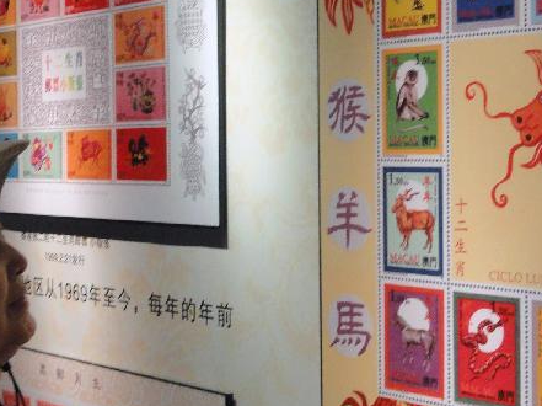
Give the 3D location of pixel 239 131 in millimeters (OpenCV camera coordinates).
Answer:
(-63, -142, 1845)

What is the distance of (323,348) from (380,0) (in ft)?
2.02

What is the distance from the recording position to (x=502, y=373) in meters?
1.41

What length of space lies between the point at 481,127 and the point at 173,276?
850 mm

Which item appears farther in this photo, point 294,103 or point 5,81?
point 5,81

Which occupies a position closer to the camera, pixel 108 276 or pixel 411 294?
pixel 411 294

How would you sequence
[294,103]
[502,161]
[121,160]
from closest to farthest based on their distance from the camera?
1. [502,161]
2. [294,103]
3. [121,160]

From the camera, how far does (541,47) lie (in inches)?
52.4

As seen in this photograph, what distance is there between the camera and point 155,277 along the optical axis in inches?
81.4

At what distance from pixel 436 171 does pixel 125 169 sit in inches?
33.5

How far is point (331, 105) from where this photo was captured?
1633 millimetres

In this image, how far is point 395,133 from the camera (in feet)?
5.04

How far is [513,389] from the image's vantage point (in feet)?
4.58

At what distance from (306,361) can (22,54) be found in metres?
1.15

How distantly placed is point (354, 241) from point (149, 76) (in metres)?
0.67

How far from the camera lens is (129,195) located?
82.1 inches

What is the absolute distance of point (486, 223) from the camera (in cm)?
141

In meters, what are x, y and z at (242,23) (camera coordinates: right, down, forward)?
(-0.06, -0.35, 1.82)

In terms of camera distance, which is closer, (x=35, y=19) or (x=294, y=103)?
(x=294, y=103)

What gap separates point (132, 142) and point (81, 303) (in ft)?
1.46

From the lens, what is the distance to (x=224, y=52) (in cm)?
186

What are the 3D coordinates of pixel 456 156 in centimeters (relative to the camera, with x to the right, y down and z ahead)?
(29, -7, 145)

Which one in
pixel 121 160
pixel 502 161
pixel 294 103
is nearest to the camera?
pixel 502 161
